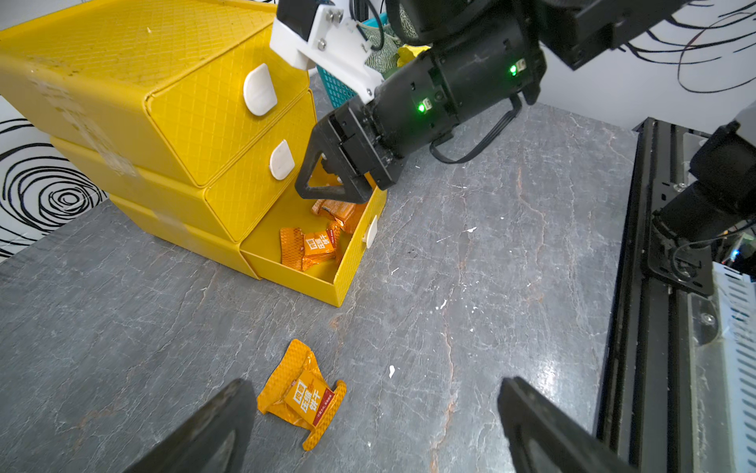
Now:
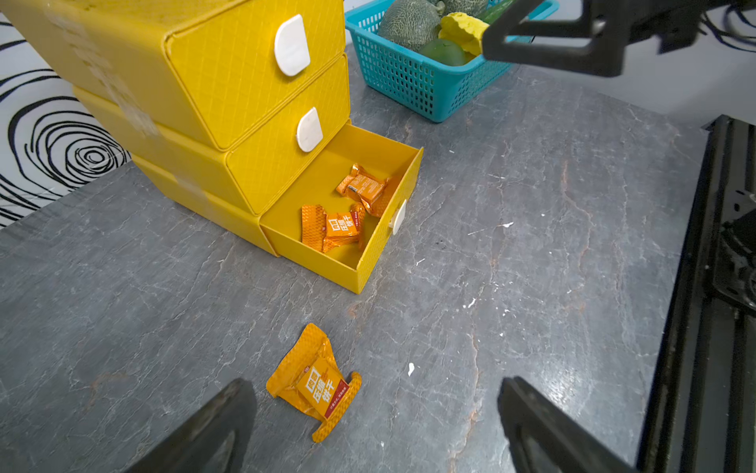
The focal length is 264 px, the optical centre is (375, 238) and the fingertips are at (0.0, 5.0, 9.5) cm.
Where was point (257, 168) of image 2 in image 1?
[234, 199]
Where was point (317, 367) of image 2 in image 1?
[303, 379]
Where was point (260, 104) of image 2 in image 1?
[234, 142]
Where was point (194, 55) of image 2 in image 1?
[171, 108]
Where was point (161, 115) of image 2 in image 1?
[141, 159]
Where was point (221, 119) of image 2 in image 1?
[198, 159]
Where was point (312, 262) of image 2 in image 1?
[292, 281]
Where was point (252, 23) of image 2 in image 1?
[222, 75]
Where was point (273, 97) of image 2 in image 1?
[245, 135]
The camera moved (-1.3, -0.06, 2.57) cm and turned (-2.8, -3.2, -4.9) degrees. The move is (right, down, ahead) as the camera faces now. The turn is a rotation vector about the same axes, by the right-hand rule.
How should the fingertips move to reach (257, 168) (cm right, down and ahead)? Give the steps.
Same point in image 1: (234, 199)
Lens distortion: small
With the camera's turn undone = (234, 199) rotated by (2.8, 3.2, 4.9) degrees = (255, 176)
Disparity in y = 176 − 168 = 8 px, too small to triangulate
Depth by eye ≈ 23.7 cm
Right of the camera ≈ -10.6 cm
Down from the camera ≈ -5.9 cm
From the fingertips = (right, down, depth) − fingertips = (-10.6, -5.9, 23.7) − (0.0, 5.0, 9.5) = (-10.6, -10.9, 14.2) cm
Between the fingers? no
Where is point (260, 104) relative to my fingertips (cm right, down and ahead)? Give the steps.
Same point in image 1: (234, 142)
Lens distortion: small, but non-square pixels can throw off triangulation
Depth by eye ≈ 21.3 cm
Right of the camera ≈ -9.3 cm
Down from the camera ≈ -10.2 cm
From the fingertips = (right, down, depth) − fingertips = (-9.3, -10.2, 21.3) − (0.0, 5.0, 9.5) = (-9.3, -15.2, 11.8) cm
Between the fingers? no
